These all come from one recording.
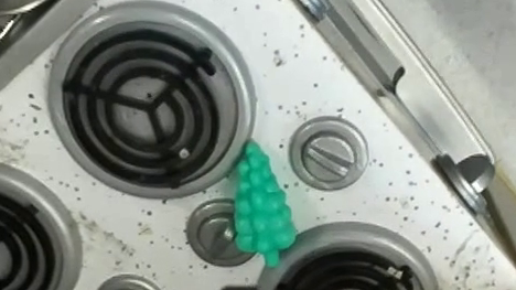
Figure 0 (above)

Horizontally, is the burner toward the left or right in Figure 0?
left

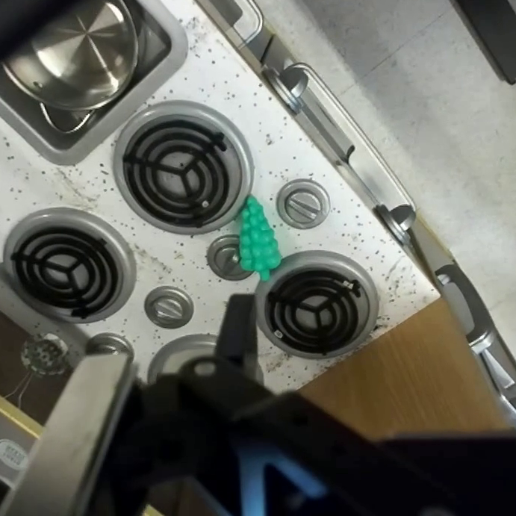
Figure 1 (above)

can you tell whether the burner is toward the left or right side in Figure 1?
left

